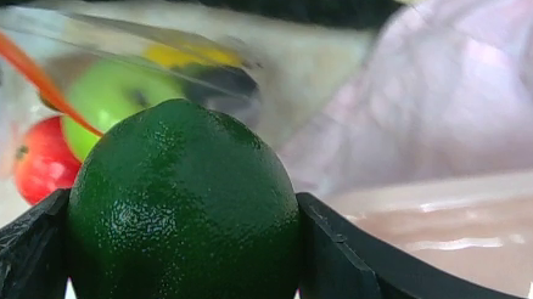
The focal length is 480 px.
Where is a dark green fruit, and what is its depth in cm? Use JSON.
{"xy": [178, 219], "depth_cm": 10.8}
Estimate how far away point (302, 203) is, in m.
0.13
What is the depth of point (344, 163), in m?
0.35
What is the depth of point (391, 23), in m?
0.35
